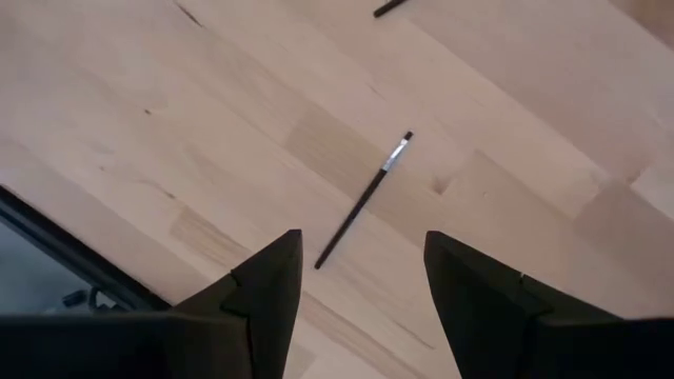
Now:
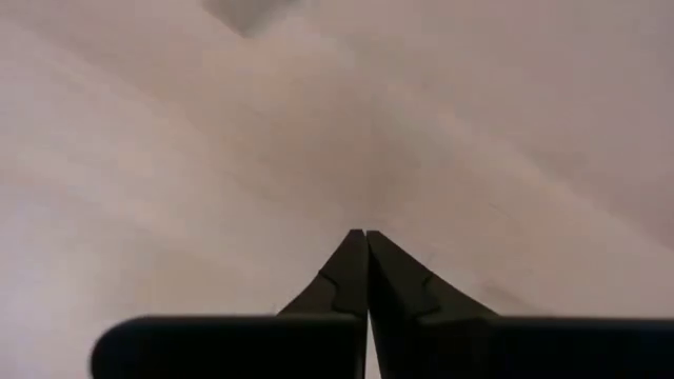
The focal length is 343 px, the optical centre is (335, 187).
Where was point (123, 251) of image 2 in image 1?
[311, 119]
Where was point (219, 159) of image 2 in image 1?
[364, 80]
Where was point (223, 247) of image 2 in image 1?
[357, 122]
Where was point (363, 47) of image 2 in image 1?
[433, 37]
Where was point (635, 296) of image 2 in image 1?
[554, 171]
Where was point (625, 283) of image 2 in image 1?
[549, 163]
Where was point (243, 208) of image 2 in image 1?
[370, 104]
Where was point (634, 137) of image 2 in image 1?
[551, 88]
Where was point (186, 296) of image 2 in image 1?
[334, 146]
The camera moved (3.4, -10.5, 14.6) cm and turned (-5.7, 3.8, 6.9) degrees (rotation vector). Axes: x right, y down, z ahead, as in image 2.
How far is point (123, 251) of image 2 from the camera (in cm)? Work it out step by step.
In image 1: (311, 119)
Lens distortion: small
Corrected for the turn = (311, 119) rotated by (5.7, -3.8, -6.9) degrees = (277, 87)
Shift in y = 87 - 251 = -164 px
Pixels from centre = 87 - 187 = -100 px
Depth = (focal length * move down - pixels from centre * move ahead) / shift = (343 * (-10.5) - (-100) * 14.6) / (-164) = (-3601.5 - (-1460)) / (-164) = -2141.5 / (-164) = 13.1 cm
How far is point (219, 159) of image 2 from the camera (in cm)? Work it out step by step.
In image 1: (364, 80)
Lens distortion: small
Corrected for the turn = (364, 80) rotated by (5.7, -3.8, -6.9) degrees = (326, 40)
Shift in y = 40 - 159 = -119 px
Pixels from centre = 40 - 187 = -147 px
Depth = (focal length * move down - pixels from centre * move ahead) / shift = (343 * (-10.5) - (-147) * 14.6) / (-119) = (-3601.5 - (-2146.2)) / (-119) = -1455.3 / (-119) = 12.2 cm
